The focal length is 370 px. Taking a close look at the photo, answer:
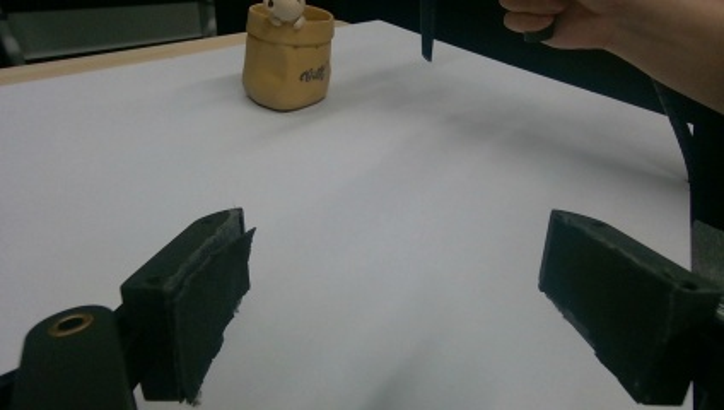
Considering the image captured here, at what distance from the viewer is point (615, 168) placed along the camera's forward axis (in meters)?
0.360

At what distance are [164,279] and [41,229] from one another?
193 mm

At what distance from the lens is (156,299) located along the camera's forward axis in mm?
62

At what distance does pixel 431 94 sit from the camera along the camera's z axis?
1.417ft

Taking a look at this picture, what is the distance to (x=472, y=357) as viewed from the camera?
0.591ft

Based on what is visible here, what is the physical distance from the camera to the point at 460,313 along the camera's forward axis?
199 mm

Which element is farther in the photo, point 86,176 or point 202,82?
point 202,82

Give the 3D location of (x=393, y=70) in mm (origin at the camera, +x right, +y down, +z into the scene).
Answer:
(40, -171, 472)

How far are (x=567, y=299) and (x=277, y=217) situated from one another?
0.590 feet

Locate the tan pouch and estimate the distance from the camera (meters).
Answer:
(287, 58), 0.314 meters

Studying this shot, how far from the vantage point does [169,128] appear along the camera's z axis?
0.294 m

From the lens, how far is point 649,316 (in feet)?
0.222

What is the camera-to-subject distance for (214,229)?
0.082 meters

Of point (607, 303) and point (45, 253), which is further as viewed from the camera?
point (45, 253)

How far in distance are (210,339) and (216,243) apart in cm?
2.0

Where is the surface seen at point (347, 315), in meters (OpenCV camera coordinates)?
(-0.007, 0.056, 0.188)

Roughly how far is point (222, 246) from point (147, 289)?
0.072 ft

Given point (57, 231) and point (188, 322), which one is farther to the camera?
point (57, 231)
